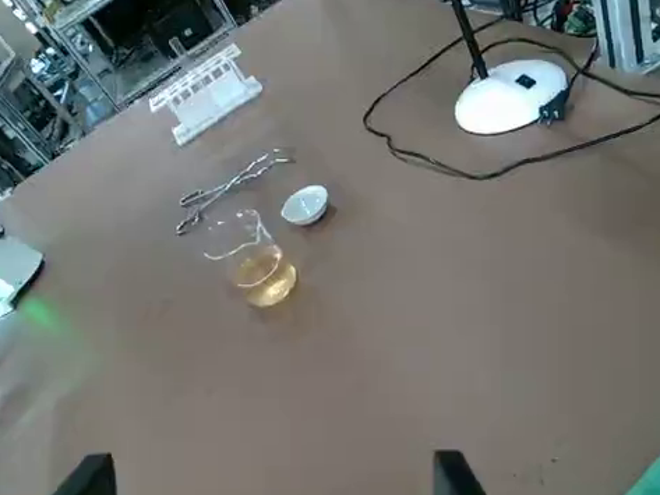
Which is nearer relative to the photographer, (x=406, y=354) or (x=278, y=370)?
(x=406, y=354)

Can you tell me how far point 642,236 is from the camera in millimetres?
488

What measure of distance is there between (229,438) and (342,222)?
0.30 metres

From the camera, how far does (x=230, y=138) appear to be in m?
1.06

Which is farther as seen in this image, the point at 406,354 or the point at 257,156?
the point at 257,156

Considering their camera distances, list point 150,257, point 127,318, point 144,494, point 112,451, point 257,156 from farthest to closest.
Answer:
point 257,156, point 150,257, point 127,318, point 112,451, point 144,494

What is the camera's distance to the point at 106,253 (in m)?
0.97

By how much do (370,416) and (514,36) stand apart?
24.72 inches

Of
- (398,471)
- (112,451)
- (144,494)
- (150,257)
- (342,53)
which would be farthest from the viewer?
(342,53)

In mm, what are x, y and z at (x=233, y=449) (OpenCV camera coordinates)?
(-96, 201, 525)

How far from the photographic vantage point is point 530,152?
2.065 ft

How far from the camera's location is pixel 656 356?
40.9cm

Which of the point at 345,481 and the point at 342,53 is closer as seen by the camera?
the point at 345,481

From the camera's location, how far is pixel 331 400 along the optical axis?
0.52 meters

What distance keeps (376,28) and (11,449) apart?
0.97 m

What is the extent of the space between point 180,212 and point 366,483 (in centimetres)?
63.6

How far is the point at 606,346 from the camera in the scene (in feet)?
1.42

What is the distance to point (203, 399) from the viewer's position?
1.951ft

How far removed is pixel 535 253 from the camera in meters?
0.53

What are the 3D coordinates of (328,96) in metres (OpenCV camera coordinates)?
(-0.004, -0.272, 0.987)

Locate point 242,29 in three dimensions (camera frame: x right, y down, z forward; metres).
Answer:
(-0.256, -0.631, 1.574)

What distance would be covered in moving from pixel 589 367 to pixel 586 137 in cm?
29.1

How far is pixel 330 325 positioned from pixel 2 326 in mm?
710
